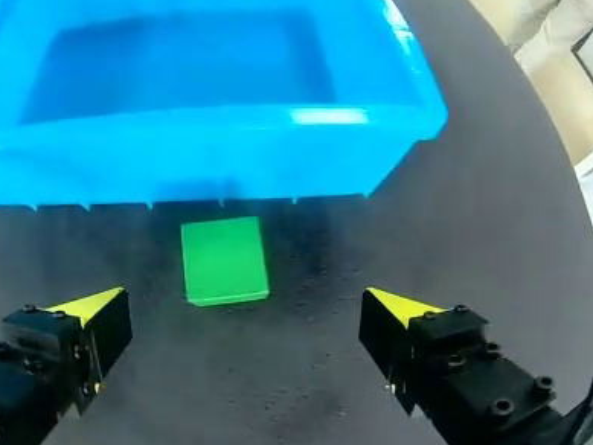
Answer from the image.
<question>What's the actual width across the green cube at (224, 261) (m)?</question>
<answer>0.031 m</answer>
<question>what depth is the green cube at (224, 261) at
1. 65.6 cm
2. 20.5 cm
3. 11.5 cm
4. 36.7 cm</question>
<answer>3. 11.5 cm</answer>
